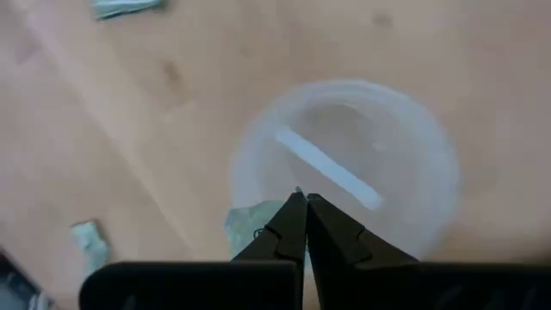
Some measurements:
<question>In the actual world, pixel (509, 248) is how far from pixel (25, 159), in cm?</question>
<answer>A straight line from pixel (509, 248) to pixel (25, 159) would be 36.6 cm long.</answer>
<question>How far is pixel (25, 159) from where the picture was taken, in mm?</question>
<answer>From the lens, pixel (25, 159) is about 223 mm away.</answer>
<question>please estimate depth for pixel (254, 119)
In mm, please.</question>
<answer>Pixel (254, 119) lies at roughly 180 mm from the camera.</answer>
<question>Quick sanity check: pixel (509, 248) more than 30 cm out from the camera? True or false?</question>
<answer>false</answer>
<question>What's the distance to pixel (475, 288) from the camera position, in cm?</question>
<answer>In this image, the depth of pixel (475, 288) is roughly 3.5 cm.</answer>
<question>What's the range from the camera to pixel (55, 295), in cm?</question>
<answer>The depth of pixel (55, 295) is 28.1 cm.</answer>
